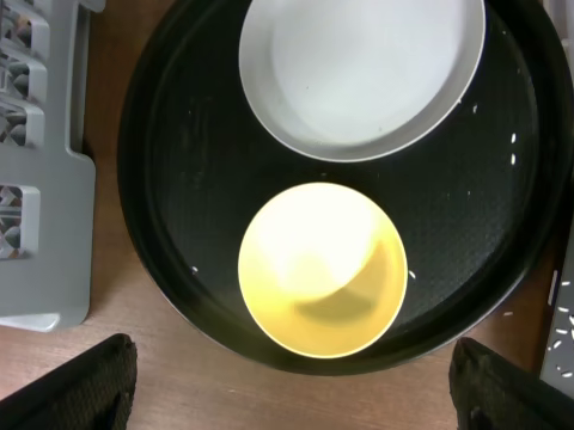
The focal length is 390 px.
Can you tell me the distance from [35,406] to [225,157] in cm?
29.9

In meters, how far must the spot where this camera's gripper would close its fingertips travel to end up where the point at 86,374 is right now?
0.044

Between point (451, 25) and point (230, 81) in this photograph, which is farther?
point (230, 81)

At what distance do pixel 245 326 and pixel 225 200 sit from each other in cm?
11.2

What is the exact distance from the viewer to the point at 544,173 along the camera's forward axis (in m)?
0.260

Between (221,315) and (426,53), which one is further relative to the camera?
(221,315)

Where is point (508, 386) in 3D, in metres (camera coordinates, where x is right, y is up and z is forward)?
(0.040, -0.031, 0.069)

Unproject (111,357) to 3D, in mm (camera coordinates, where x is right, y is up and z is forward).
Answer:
(-38, -31, 84)

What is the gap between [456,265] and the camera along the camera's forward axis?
28.1 cm

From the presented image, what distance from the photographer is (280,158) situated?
331 millimetres

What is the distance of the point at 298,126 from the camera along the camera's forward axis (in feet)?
1.057

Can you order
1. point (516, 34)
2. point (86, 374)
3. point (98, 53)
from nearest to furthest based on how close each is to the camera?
point (86, 374), point (516, 34), point (98, 53)

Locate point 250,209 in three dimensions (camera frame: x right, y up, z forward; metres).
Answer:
(-0.031, 0.005, 0.338)

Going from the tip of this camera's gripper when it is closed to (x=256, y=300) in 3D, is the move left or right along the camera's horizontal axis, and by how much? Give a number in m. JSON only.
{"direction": "left", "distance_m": 0.024}

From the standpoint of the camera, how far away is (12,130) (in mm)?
329

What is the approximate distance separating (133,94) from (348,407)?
0.334 meters

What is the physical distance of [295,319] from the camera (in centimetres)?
30.4

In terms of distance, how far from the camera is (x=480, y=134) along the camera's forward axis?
0.915 feet

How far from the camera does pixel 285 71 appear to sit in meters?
0.326

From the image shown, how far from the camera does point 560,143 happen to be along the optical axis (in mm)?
254

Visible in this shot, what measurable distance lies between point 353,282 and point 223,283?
117 millimetres

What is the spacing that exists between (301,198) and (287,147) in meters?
0.058

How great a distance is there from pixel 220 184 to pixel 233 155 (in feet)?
0.093

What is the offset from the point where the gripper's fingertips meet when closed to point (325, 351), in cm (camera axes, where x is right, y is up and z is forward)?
(2.6, -6.0, 17.4)

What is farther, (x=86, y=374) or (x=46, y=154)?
(x=46, y=154)

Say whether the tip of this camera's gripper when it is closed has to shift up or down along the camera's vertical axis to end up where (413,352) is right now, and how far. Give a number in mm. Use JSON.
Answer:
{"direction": "down", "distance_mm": 65}

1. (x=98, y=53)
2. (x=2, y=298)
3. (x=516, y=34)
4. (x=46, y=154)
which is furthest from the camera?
(x=98, y=53)
